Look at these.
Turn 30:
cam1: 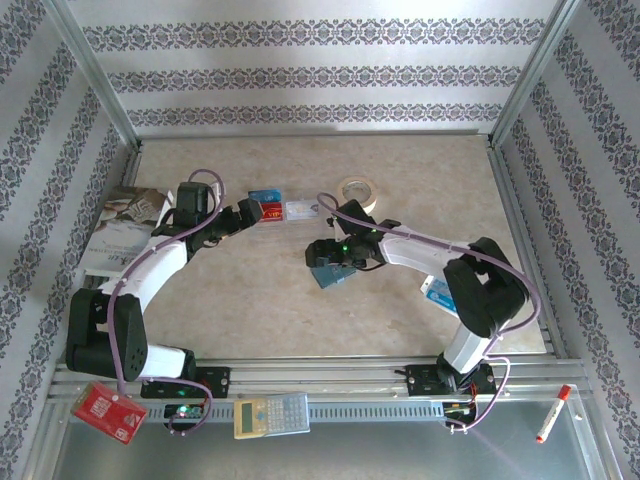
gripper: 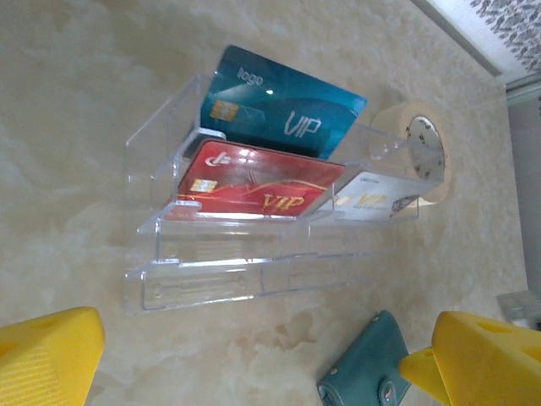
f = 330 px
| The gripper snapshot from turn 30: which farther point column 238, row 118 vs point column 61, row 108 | point column 61, row 108 |
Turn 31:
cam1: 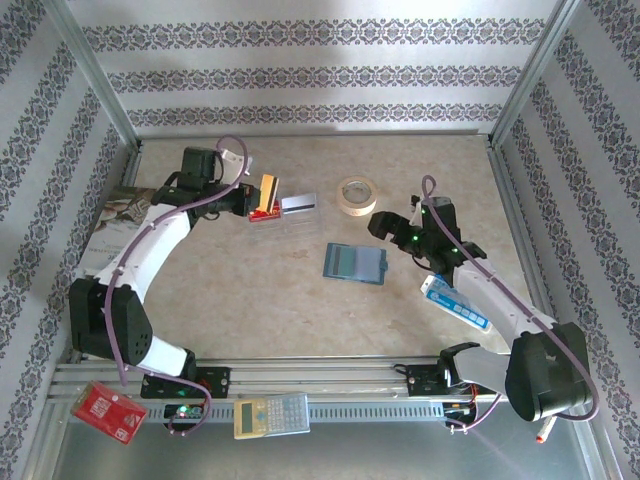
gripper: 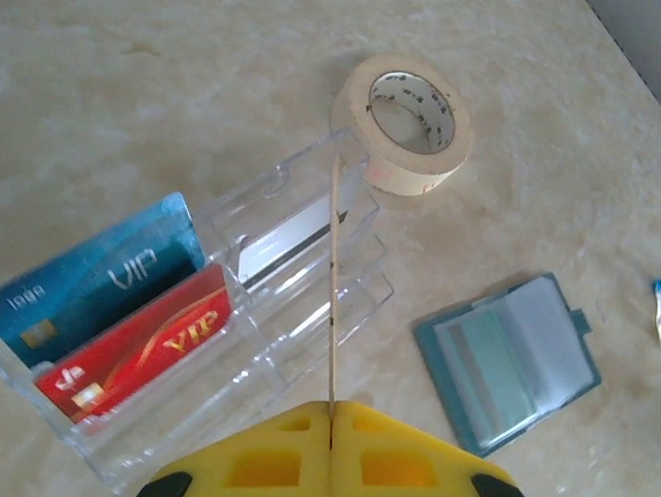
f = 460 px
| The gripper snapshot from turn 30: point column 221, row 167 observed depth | 14.6 cm |
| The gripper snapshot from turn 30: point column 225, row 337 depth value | 22.7 cm |
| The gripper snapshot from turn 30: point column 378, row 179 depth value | 20.2 cm |
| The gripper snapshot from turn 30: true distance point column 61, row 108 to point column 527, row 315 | 30.8 cm |
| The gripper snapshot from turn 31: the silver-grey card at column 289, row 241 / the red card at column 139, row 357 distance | 9.5 cm |
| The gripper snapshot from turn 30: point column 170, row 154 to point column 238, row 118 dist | 9.0 cm |
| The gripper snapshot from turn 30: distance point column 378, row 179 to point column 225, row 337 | 14.5 cm |
